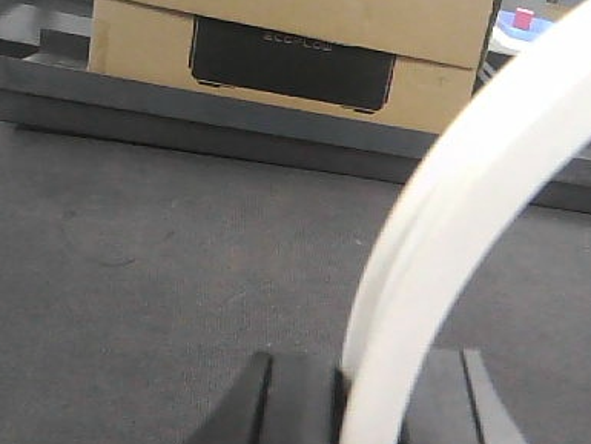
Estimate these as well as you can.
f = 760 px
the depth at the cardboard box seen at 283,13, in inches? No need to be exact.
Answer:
Estimated at 34in.
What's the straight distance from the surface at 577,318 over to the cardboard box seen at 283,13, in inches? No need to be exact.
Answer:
roughly 18in
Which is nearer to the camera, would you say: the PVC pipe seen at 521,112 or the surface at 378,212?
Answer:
The PVC pipe seen at 521,112 is nearer.
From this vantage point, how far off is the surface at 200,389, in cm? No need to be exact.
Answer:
About 57cm.
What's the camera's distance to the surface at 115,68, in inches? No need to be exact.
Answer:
It's roughly 35in from the lens.
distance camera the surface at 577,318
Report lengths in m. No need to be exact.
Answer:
0.75m or so.
